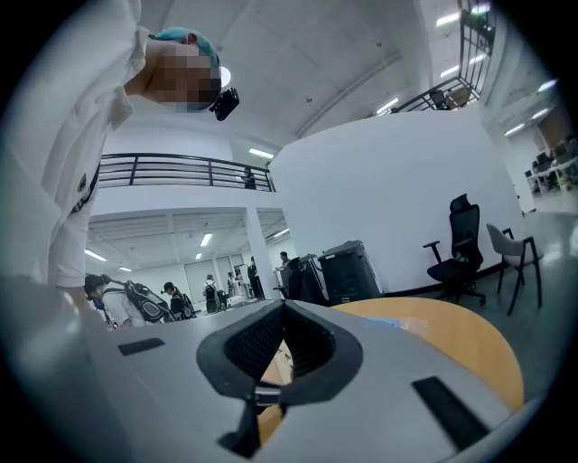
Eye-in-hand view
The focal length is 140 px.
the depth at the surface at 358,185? 189.7 centimetres
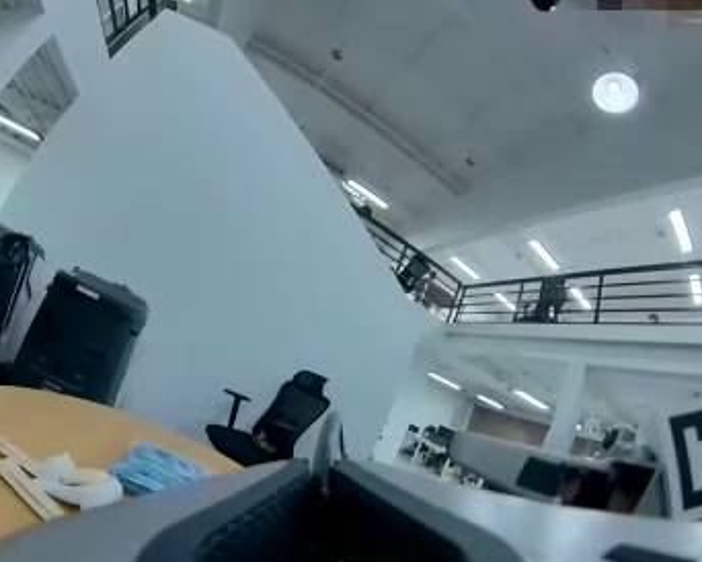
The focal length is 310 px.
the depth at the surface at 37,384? 106.8 centimetres
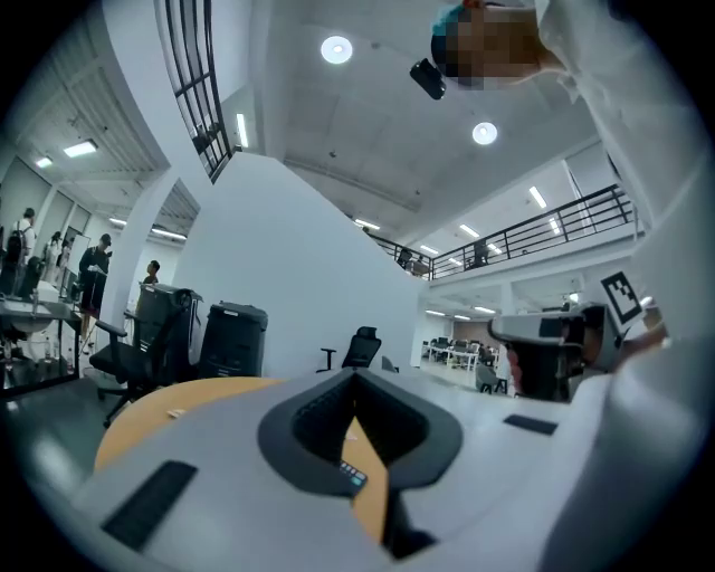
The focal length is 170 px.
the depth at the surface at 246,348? 131.5 centimetres
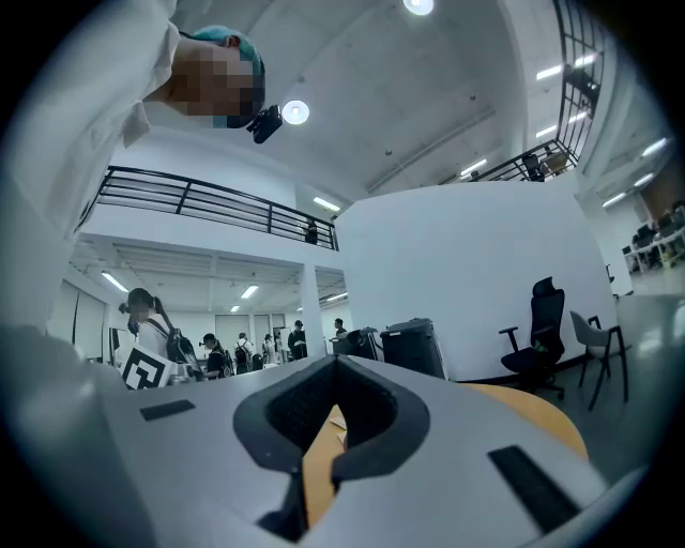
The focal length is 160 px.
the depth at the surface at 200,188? 204.0 centimetres
